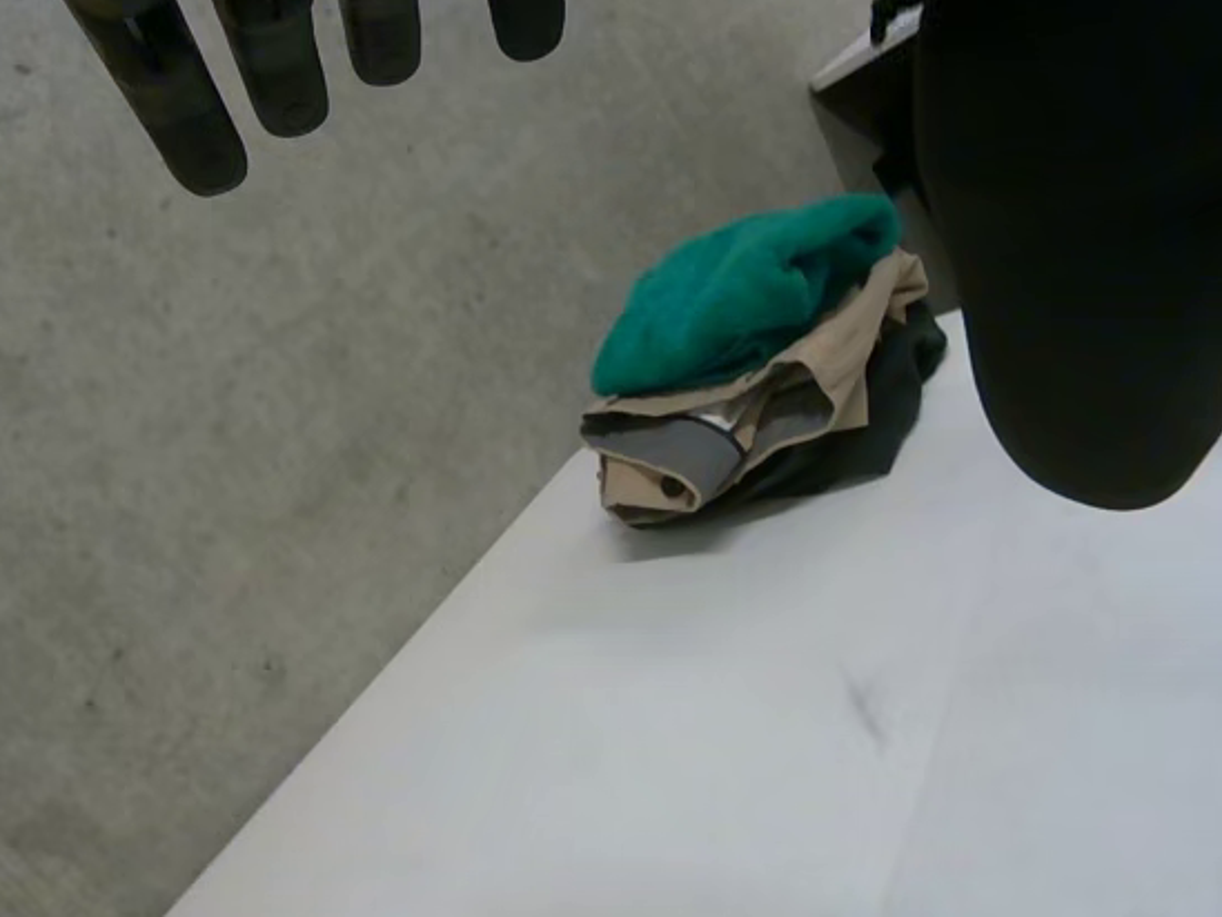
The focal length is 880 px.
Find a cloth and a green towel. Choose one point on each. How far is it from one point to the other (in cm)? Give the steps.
Cloth: pixel (675, 448), depth ~ 57.9 cm
Green towel: pixel (744, 288), depth ~ 56.0 cm
Difference in the image plane ~ 11.2 cm
Depth difference = 57.9 - 56.0 = 1.9 cm
Straight-line distance = sqrt(difference in the image plane**2 + depth difference**2) = sqrt(11.2**2 + 1.9**2) = 11.4 cm
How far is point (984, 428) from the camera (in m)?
0.527
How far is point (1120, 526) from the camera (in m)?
0.391
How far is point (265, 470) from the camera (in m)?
0.769
